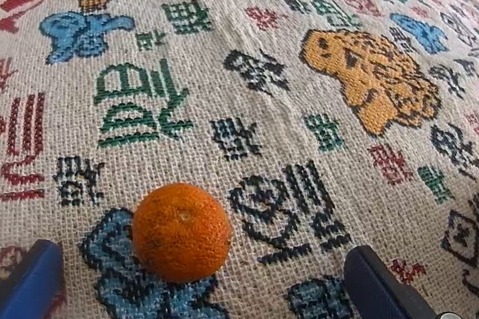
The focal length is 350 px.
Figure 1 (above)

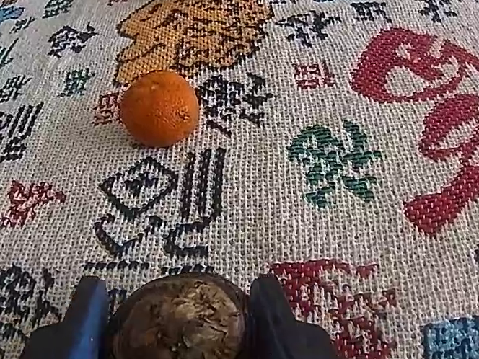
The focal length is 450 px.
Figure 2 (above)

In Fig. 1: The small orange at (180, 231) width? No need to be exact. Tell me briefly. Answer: Something like 31 mm.
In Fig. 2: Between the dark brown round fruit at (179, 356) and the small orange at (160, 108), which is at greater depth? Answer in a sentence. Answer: The small orange is the farther one.
